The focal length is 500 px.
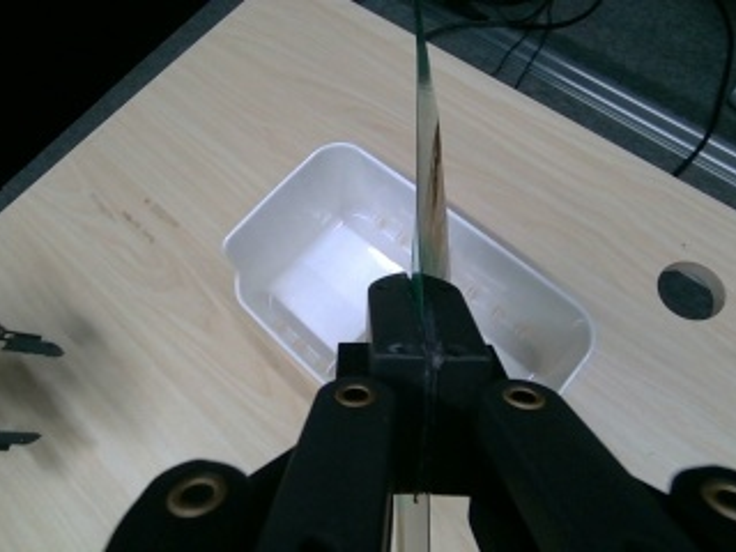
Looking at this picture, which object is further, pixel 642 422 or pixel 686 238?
pixel 686 238

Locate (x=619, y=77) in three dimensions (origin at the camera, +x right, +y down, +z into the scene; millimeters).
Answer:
(616, -488, 1229)

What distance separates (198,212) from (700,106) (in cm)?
121.9

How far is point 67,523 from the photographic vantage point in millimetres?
385

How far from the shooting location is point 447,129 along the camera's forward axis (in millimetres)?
477

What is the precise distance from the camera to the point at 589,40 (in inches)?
50.26

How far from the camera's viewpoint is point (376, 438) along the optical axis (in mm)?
62

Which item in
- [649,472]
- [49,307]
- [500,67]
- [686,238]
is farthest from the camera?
[500,67]

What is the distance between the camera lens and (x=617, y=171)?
44.1cm

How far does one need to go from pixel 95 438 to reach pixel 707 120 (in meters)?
1.352

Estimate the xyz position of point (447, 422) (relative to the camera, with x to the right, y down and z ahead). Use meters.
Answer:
(0.013, 0.023, 0.079)

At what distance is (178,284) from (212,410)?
0.395 feet

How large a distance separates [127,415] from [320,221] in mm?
228

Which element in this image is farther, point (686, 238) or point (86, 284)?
point (86, 284)

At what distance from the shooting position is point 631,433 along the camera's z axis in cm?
36.4

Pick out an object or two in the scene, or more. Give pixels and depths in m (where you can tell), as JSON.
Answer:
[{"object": "packet", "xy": [428, 162]}, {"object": "tub", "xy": [274, 235], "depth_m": 0.393}]

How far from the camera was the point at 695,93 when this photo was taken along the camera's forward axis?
119.0 centimetres

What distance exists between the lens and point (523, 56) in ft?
4.208
